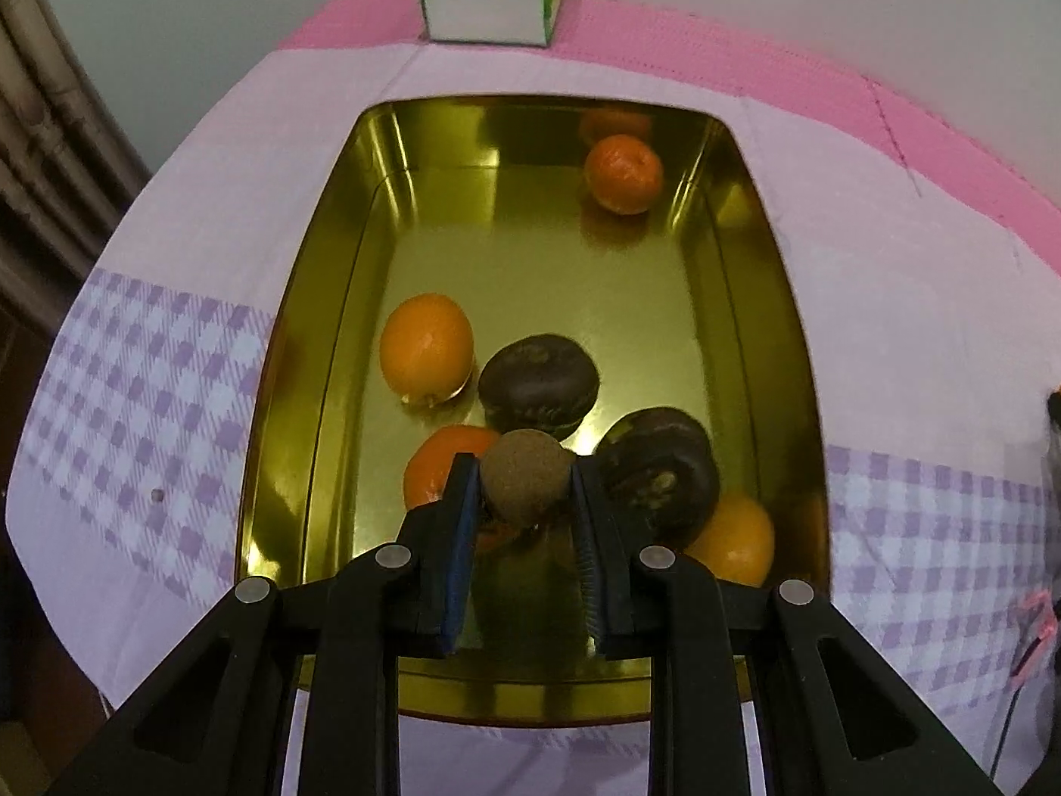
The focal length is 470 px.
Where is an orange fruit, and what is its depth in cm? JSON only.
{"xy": [425, 351], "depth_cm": 15.7}
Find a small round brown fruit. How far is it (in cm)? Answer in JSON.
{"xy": [526, 467], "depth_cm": 11.0}
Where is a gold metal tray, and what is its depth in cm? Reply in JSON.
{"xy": [458, 197], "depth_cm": 22.2}
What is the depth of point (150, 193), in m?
0.24
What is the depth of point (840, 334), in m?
0.19
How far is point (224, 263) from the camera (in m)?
0.21
